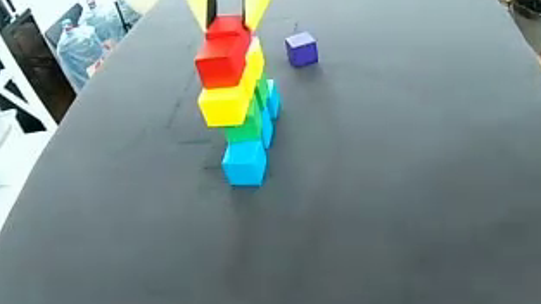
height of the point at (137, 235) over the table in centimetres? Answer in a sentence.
Its height is 0.0 cm.

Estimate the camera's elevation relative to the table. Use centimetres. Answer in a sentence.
The camera is at 25.4 cm.

